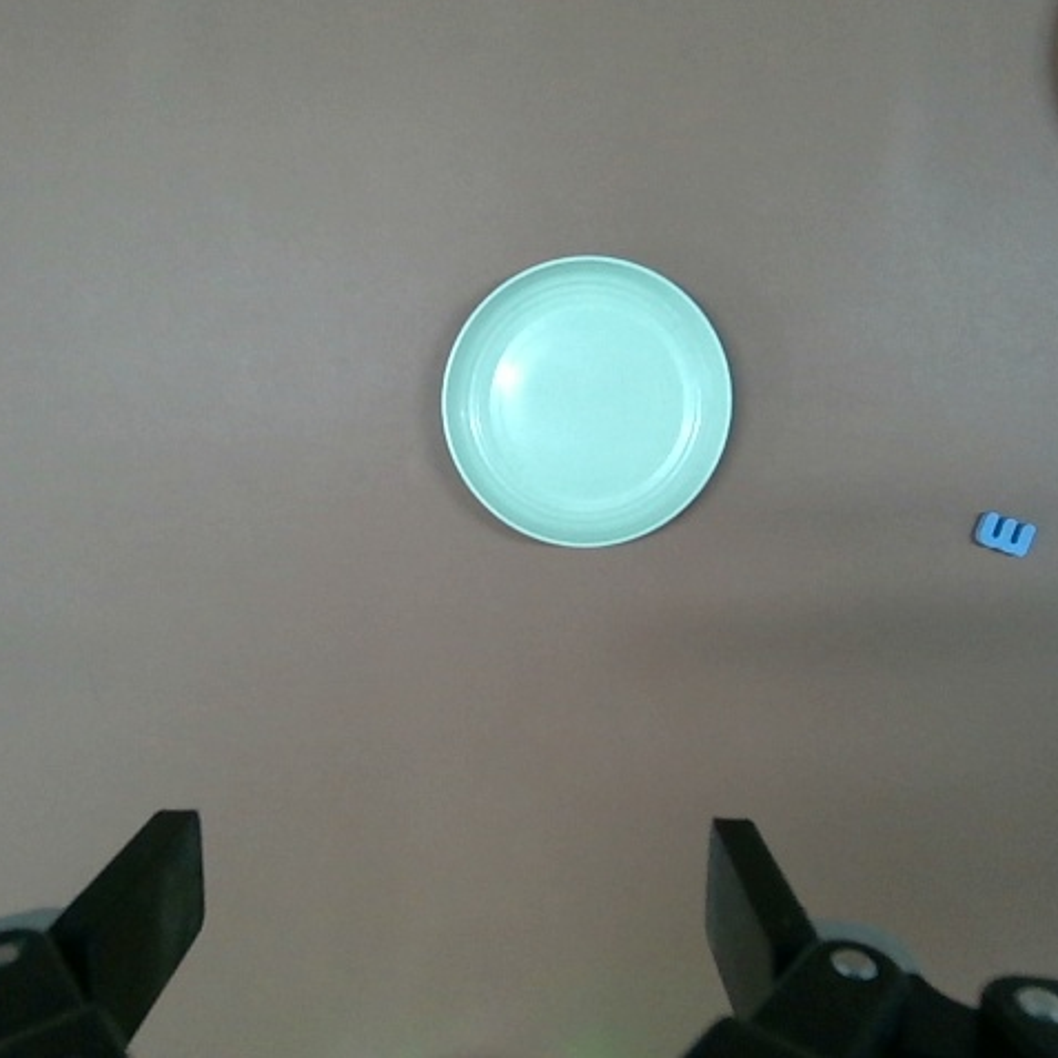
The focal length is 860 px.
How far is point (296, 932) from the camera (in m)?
0.694
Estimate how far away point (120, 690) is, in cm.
66.9
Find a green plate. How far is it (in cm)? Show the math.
Location: (586, 391)
Opposite edges: (442, 402), (730, 402)
Size in pixels = 730 - 442 = 288 px
Actual size ≈ 19.9 cm
Distance from the camera = focal length * actual size / size in pixels = 860 * 19.9 / 288 = 59.4 cm
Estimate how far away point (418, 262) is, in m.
0.610
